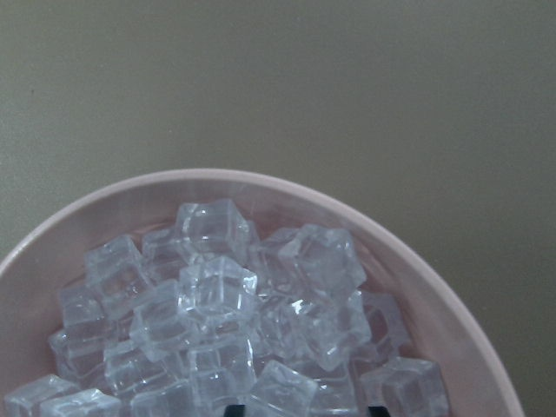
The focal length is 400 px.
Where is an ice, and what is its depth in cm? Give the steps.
Location: (406, 386)
Edge pixels: (363, 387), (443, 387)
Apparent span = 443 - 363 = 80 px
Real span ≈ 3.0 cm
Depth = focal length * real span / apparent span = 400 * 3.0 / 80 = 15.0 cm
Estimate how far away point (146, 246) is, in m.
0.17
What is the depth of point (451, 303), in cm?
18.1
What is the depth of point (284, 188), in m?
0.14
